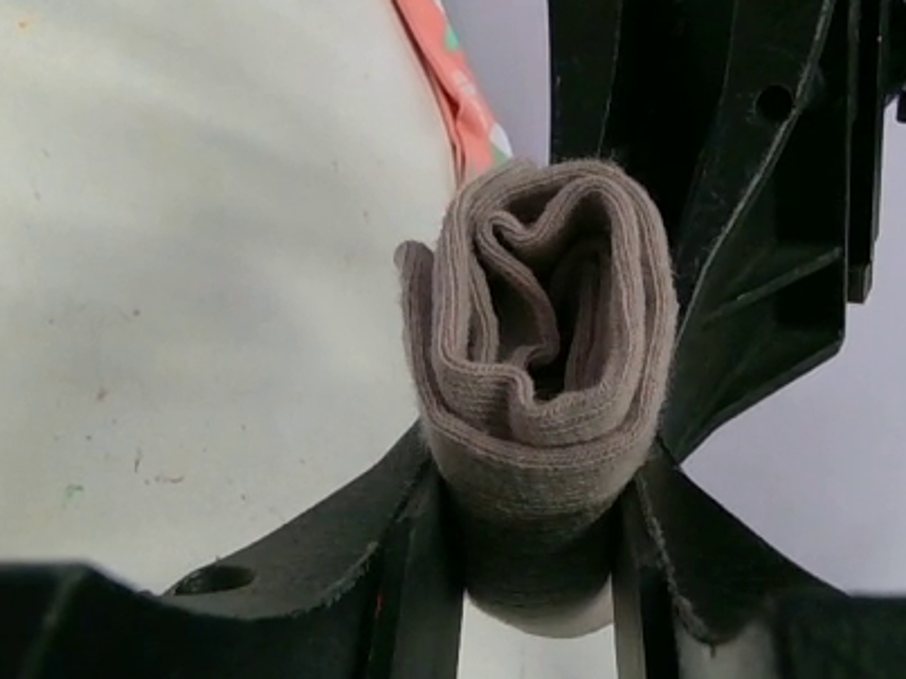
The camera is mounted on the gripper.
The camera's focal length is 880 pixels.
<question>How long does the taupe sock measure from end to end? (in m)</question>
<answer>0.070 m</answer>
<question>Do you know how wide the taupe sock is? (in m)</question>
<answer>0.029 m</answer>
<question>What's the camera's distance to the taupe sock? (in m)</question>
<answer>0.114 m</answer>
